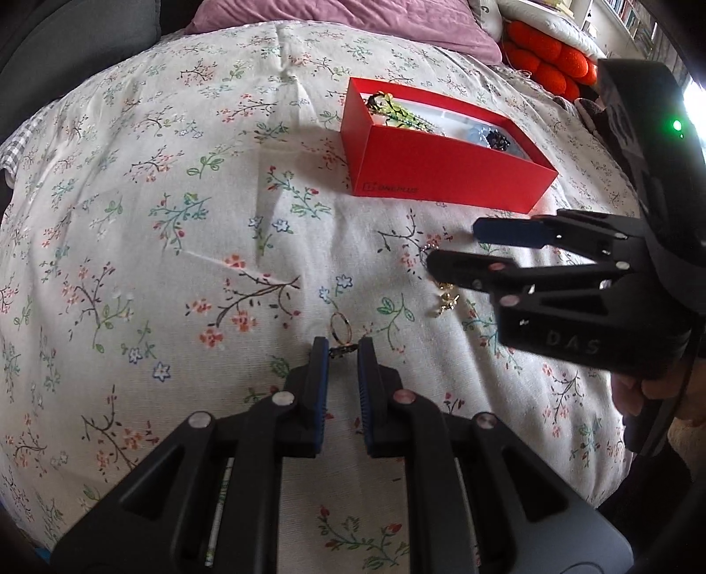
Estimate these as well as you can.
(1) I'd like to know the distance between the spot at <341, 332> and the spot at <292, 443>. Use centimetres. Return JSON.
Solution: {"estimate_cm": 7.2}
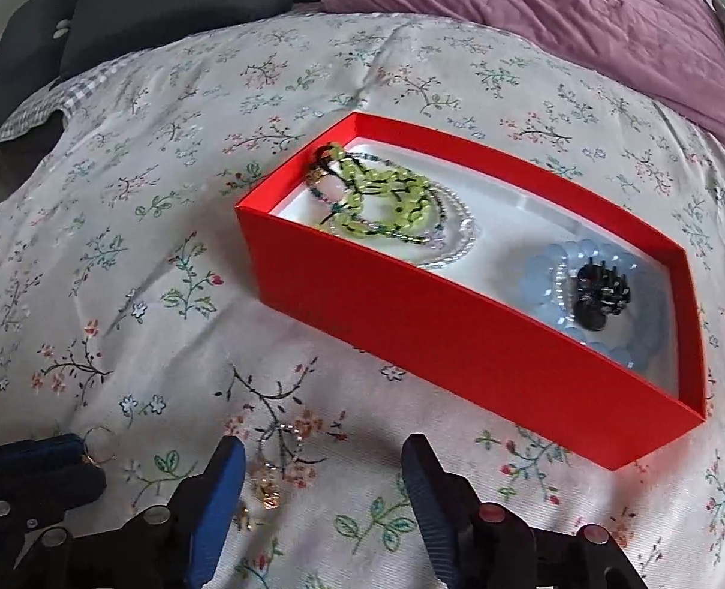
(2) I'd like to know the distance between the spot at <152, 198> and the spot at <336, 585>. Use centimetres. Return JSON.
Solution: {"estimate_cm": 24.0}
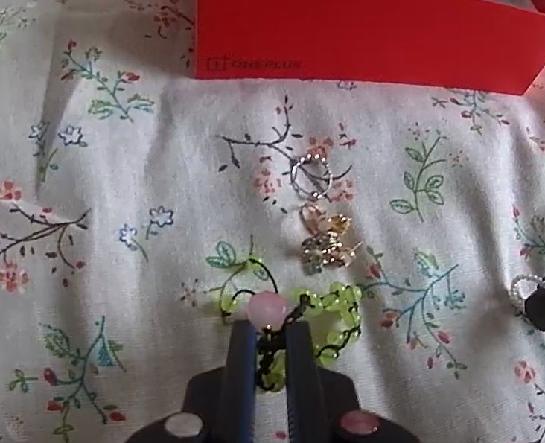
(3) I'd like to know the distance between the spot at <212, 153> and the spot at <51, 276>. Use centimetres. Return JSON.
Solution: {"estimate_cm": 7.7}
